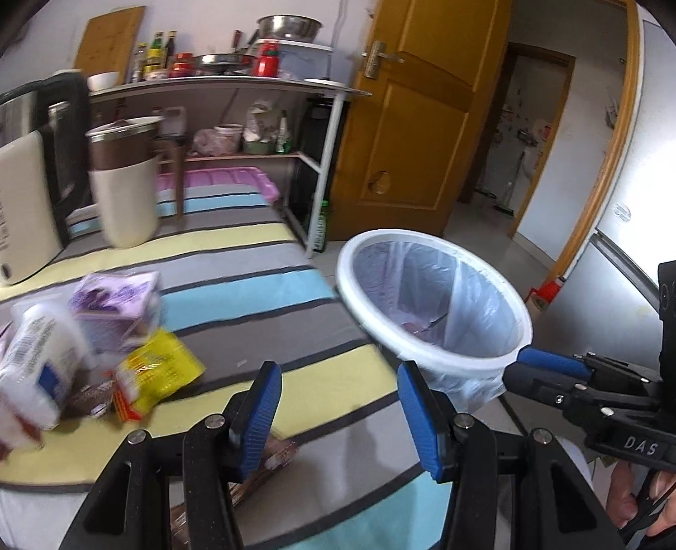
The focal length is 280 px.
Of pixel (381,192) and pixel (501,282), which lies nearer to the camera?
Pixel (501,282).
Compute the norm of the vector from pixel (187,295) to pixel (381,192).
48.2 inches.
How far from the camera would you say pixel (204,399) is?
5.7 inches.
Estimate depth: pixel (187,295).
8.4 inches.
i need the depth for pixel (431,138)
47.9 inches.
